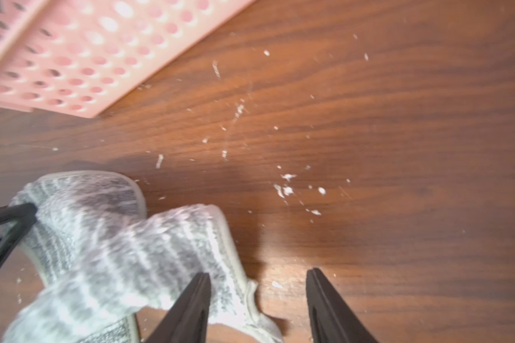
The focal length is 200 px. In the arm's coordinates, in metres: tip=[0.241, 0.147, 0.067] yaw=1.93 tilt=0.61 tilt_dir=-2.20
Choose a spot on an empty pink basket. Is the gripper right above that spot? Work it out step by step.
Empty pink basket: pixel (85, 55)
Going straight down, the gripper lands at: (275, 244)
Offset right in the picture ~ -0.129 m
Offset up in the picture ~ 0.131 m
Picture right, in the arm's axes = (cos(yaw), sin(yaw)) = (cos(1.93), sin(1.93)) = (-0.352, 0.936)
Picture up, in the arm's axes = (-sin(yaw), cos(yaw)) = (-0.936, -0.352)
Move = offset right * picture right + offset up * picture up = -0.129 * (-0.352, 0.936) + 0.131 * (-0.936, -0.352) = (-0.077, -0.167) m
Target = tip + move = (0.241, 0.147) + (-0.077, -0.167) = (0.164, -0.020) m
Length of the move = sqrt((-0.077)**2 + (-0.167)**2) = 0.184 m
Lined up (within 0.02 m)? 0.184 >= 0.02, so no
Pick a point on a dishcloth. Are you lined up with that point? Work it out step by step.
Dishcloth: pixel (121, 242)
Going straight down, the gripper lands at: (275, 244)
Offset right in the picture ~ -0.092 m
Offset up in the picture ~ 0.007 m
Picture right, in the arm's axes = (cos(yaw), sin(yaw)) = (cos(1.93), sin(1.93)) = (-0.352, 0.936)
Picture up, in the arm's axes = (-sin(yaw), cos(yaw)) = (-0.936, -0.352)
Move = offset right * picture right + offset up * picture up = -0.092 * (-0.352, 0.936) + 0.007 * (-0.936, -0.352) = (0.026, -0.089) m
Target = tip + move = (0.241, 0.147) + (0.026, -0.089) = (0.267, 0.058) m
Length of the move = sqrt(0.026**2 + (-0.089)**2) = 0.093 m
Lined up (within 0.02 m)? 0.093 >= 0.02, so no
